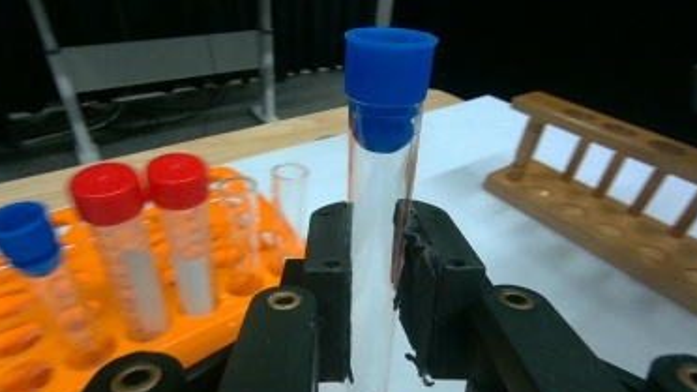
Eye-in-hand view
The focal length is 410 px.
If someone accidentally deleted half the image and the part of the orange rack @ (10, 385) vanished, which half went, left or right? left
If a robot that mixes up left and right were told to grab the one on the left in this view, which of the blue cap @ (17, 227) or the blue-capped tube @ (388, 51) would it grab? the blue-capped tube
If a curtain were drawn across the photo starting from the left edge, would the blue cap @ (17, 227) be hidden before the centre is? yes
